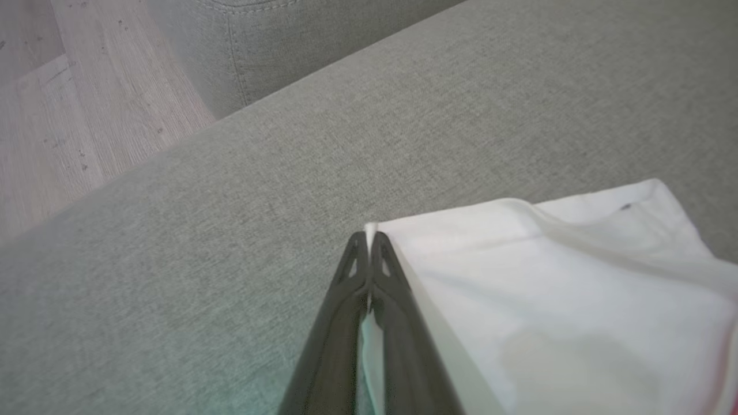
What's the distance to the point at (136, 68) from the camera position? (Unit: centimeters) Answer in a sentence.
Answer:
The camera is separated from the point at (136, 68) by 59.1cm.
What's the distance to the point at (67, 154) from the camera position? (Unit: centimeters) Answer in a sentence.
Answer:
The camera is separated from the point at (67, 154) by 53.4cm.
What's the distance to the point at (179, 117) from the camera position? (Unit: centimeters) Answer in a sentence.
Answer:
The camera is separated from the point at (179, 117) by 55.9cm.
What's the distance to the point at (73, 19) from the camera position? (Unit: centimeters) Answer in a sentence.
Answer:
The camera is separated from the point at (73, 19) by 63.2cm.
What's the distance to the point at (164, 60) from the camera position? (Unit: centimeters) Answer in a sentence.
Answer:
The camera is separated from the point at (164, 60) by 59.7cm.
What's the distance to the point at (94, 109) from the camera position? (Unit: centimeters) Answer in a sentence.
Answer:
The camera is separated from the point at (94, 109) by 56.2cm.
